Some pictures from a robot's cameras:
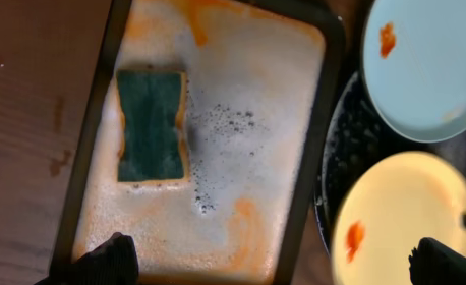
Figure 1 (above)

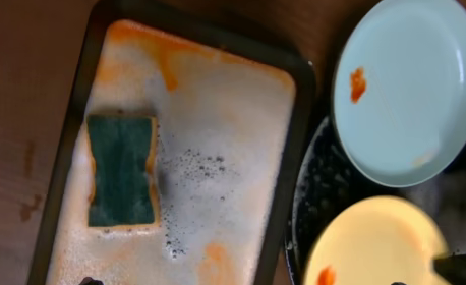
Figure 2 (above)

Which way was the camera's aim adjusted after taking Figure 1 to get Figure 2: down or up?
up

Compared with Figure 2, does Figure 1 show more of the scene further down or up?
down

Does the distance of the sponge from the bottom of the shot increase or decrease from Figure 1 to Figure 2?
decrease

